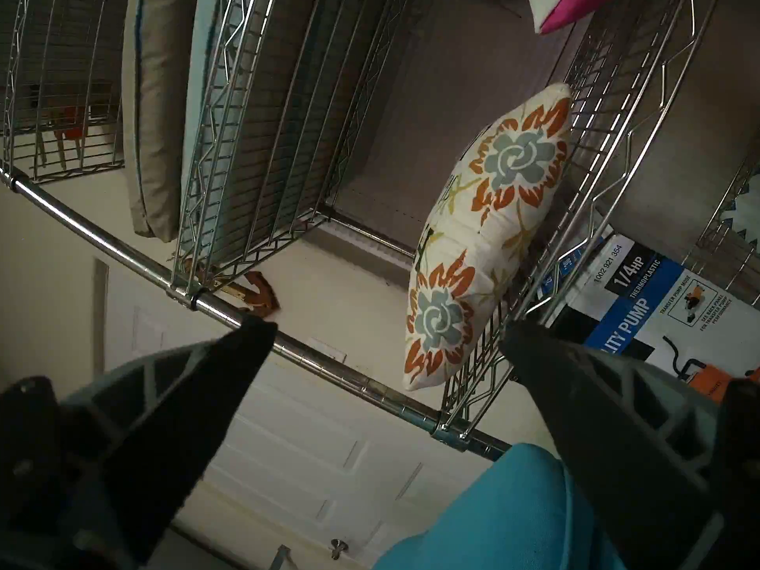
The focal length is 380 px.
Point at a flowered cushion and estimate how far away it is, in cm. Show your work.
Pixel: (485, 219)
Edge pixels: (404, 376), (555, 84)
Size in the image = √((555 - 404)² + (376 - 84)²) = 329 px
Physical size ≈ 30.9 cm
Distance = focal length × physical size / size in the image = 380 × 30.9 / 329 = 35.7 cm
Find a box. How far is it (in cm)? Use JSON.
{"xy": [638, 305], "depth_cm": 35.7}
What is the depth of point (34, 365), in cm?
150.6
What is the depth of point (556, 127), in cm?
32.9
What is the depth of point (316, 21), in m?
0.48
